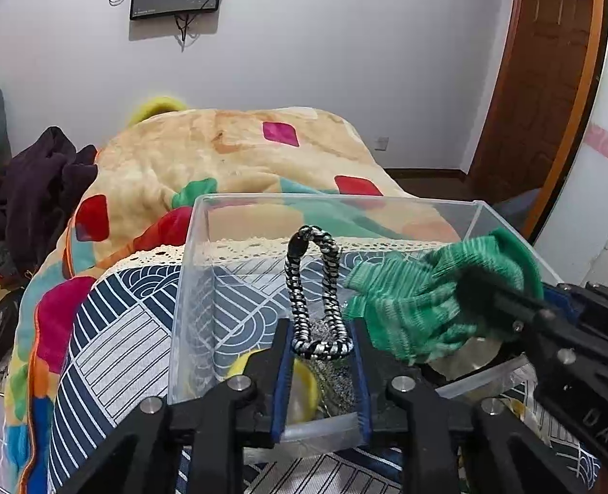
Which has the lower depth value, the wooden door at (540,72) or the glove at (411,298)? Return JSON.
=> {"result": "glove"}
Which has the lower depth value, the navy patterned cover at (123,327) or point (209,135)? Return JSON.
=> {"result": "navy patterned cover at (123,327)"}
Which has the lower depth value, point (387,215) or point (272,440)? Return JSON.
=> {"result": "point (272,440)"}
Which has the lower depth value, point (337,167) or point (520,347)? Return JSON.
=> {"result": "point (520,347)"}
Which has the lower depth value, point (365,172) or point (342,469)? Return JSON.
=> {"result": "point (342,469)"}
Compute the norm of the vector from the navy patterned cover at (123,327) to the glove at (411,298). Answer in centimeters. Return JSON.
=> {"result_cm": 19}
